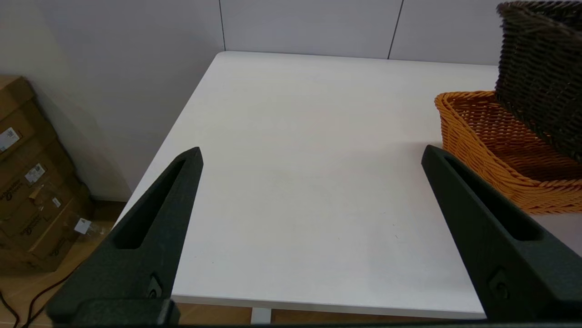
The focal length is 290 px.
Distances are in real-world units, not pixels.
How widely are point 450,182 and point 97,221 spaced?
4.452 ft

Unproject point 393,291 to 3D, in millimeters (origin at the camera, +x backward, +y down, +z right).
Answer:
(-286, 121, 96)

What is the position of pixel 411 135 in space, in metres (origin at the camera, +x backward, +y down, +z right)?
(-0.478, -0.052, 0.190)

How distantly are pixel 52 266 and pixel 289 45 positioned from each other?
1.09m

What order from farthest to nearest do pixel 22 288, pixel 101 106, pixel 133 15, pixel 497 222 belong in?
pixel 22 288, pixel 101 106, pixel 133 15, pixel 497 222

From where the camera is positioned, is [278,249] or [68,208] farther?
[68,208]

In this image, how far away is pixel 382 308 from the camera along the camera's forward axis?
0.28m

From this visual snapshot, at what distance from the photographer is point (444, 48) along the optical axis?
26.80 inches

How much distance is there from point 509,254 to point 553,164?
474mm

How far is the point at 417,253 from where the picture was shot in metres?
0.32

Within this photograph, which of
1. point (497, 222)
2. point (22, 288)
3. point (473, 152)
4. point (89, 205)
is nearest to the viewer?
point (497, 222)

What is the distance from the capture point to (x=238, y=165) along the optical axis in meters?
0.41

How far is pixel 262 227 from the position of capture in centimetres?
33.5

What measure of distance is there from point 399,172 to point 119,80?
74.8 cm

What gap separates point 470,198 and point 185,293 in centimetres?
26.8

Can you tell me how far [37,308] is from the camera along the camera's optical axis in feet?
3.02

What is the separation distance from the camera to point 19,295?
94.8cm

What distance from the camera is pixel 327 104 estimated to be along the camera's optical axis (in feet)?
1.77

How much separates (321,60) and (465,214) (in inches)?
25.23

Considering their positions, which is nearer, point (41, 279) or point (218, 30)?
point (218, 30)

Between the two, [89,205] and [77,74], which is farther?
[89,205]

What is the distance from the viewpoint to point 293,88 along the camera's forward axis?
577 millimetres

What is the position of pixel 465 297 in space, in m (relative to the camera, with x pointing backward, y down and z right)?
(-0.285, 0.127, 0.167)
